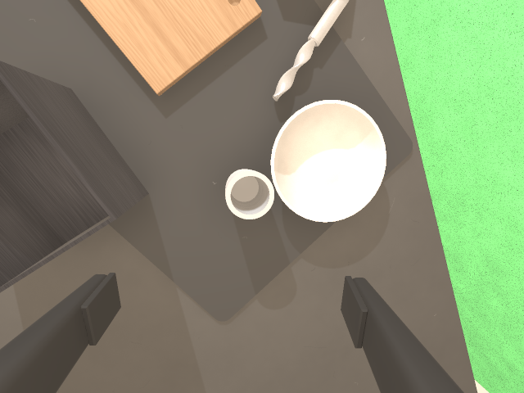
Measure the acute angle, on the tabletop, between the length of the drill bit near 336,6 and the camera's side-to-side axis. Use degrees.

around 55°

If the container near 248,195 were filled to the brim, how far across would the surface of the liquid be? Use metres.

around 0.031m

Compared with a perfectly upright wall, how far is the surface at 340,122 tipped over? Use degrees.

around 51°

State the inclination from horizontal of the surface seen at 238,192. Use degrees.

around 0°

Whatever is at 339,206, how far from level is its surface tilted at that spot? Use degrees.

around 48°

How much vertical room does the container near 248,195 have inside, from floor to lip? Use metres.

around 0.043m

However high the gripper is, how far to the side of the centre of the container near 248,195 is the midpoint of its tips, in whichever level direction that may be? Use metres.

around 0.028m

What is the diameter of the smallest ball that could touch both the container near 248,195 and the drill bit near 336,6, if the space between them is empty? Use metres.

around 0.066m

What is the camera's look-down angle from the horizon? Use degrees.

around 76°

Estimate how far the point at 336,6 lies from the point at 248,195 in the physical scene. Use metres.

around 0.179m

